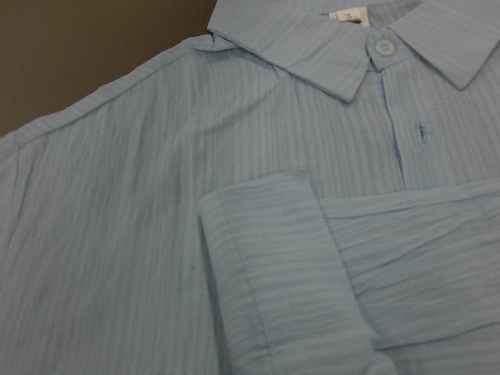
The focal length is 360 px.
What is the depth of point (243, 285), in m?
0.18
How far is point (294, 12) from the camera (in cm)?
25.6
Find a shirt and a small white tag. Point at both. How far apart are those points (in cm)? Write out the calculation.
Shirt: pixel (291, 87), depth: about 23.1 cm
Small white tag: pixel (355, 15), depth: about 24.8 cm
Offset across the image: about 7.2 cm
Depth offset = 24.8 - 23.1 = 1.7 cm
Distance = sqrt(offset across the image^2 + depth offset^2) = sqrt(7.2^2 + 1.7^2) = 7.4 cm
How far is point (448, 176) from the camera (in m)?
0.19
